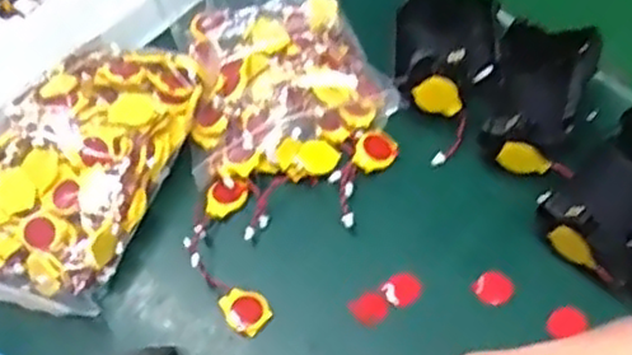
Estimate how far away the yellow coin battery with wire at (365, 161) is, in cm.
39.2
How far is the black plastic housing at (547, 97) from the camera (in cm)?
38.8
